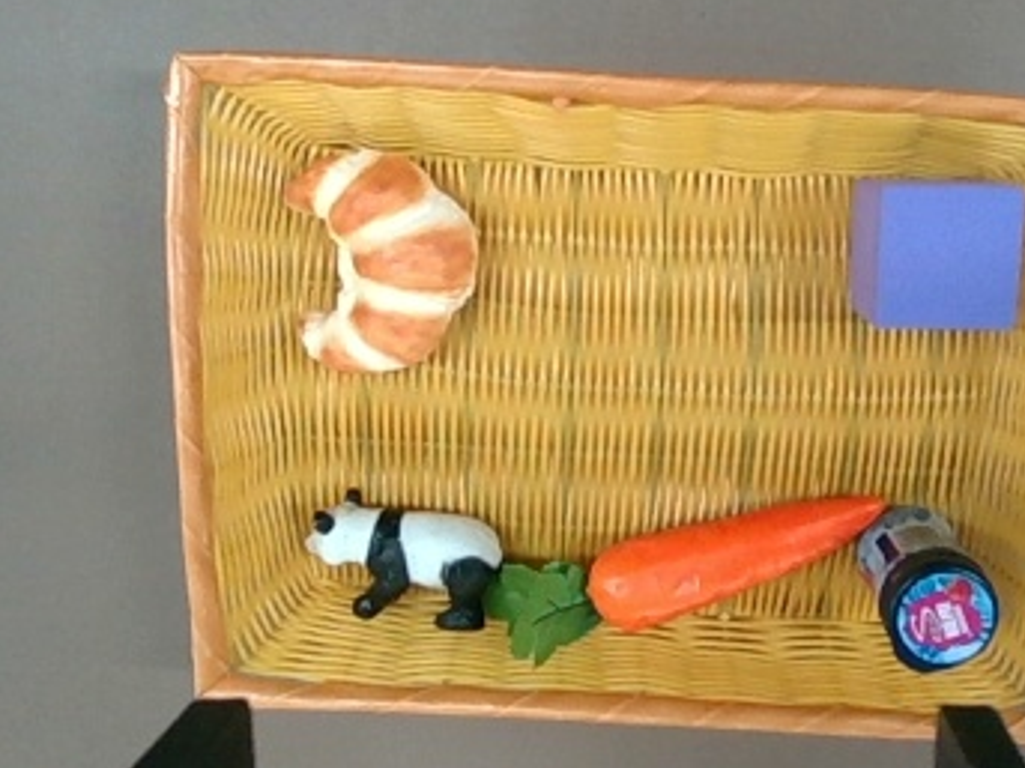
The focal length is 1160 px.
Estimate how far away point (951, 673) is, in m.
0.54
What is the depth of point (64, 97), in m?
0.54
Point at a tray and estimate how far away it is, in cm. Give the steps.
Pixel: (661, 360)
Edges: (615, 719), (647, 77)
Span in the image = sqrt((647 - 615)^2 + (719 - 77)^2) = 643 px
Real span: about 27.8 cm
Depth = focal length * real span / span in the image = 1160 * 27.8 / 643 = 50.2 cm
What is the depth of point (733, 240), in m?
0.54
